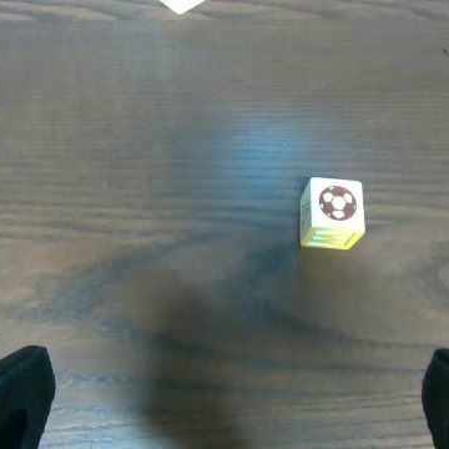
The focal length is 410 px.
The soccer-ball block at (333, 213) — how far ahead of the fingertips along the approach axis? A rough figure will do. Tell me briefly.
About 5 inches.
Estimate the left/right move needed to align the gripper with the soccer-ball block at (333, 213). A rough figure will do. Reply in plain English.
Roughly 2 inches to the right for the soccer-ball block at (333, 213).
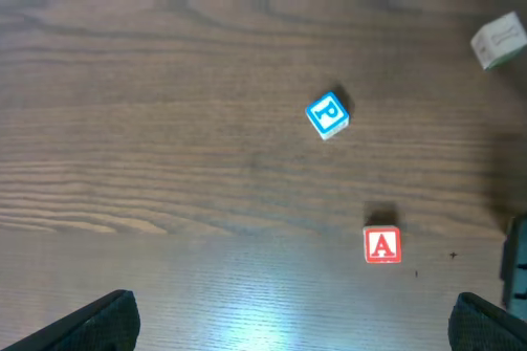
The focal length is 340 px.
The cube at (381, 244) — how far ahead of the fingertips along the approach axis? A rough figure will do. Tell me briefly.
About 7 inches.
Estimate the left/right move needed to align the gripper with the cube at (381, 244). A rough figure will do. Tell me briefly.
Roughly 3 inches to the right for the cube at (381, 244).
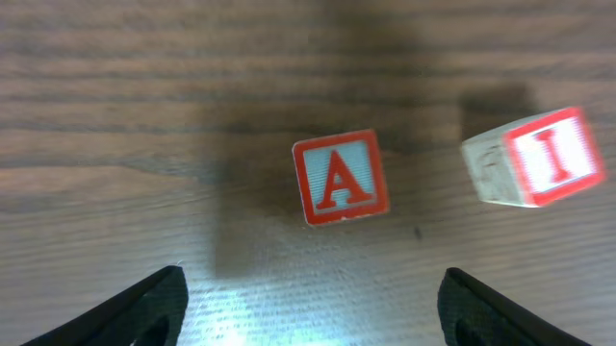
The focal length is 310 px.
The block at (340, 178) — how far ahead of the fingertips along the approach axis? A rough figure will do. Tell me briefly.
About 1 inch.
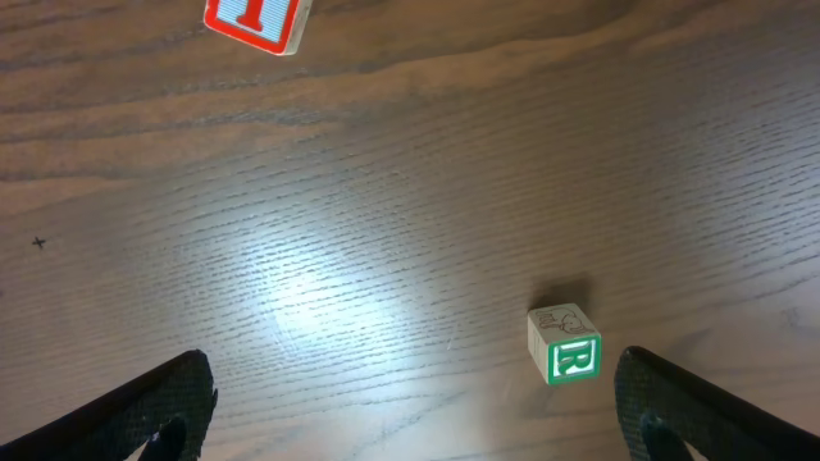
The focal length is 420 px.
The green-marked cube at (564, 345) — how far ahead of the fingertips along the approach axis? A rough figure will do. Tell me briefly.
About 4 inches.
